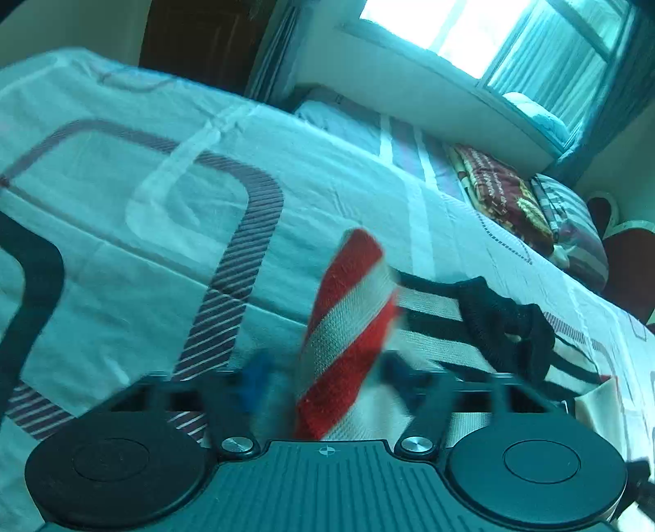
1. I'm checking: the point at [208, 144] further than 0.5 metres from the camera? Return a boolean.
False
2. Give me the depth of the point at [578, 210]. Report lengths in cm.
123 centimetres.
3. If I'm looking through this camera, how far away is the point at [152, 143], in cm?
22 centimetres.
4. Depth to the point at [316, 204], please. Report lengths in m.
0.25 metres.
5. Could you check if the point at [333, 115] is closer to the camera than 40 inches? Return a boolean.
False
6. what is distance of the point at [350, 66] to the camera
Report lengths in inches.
53 inches.
